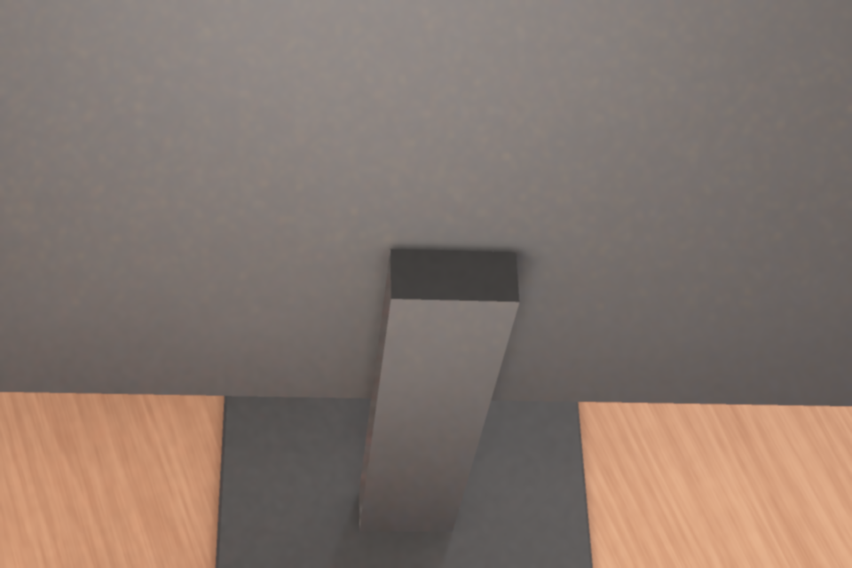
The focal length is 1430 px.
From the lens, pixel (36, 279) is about 0.63 metres away.
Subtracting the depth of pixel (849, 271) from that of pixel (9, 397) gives 0.22 metres.
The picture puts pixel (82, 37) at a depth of 0.50 metres.
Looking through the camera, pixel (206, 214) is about 0.59 metres away.
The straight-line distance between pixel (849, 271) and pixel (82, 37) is 0.35 metres.
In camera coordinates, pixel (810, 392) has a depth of 0.75 metres.
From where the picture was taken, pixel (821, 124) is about 0.55 metres away.
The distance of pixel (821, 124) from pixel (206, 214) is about 0.25 metres.
